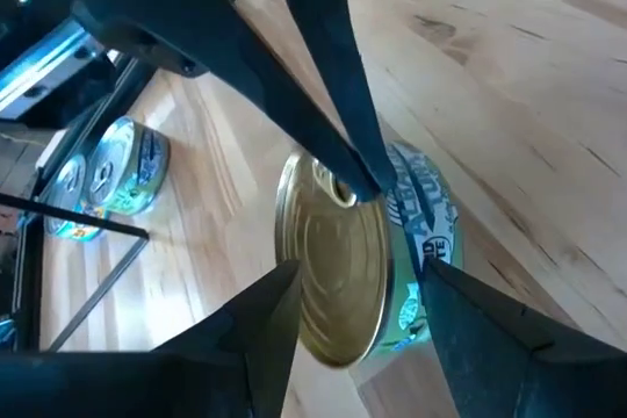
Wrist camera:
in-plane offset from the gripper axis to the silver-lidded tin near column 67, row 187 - Left 29 centimeters and down 5 centimeters.
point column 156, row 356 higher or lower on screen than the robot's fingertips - Lower.
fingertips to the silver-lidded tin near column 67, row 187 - 40 centimeters.
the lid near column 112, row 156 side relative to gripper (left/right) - Left.
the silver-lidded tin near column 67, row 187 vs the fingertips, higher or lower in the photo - Higher.
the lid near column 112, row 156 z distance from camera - 34 centimeters.
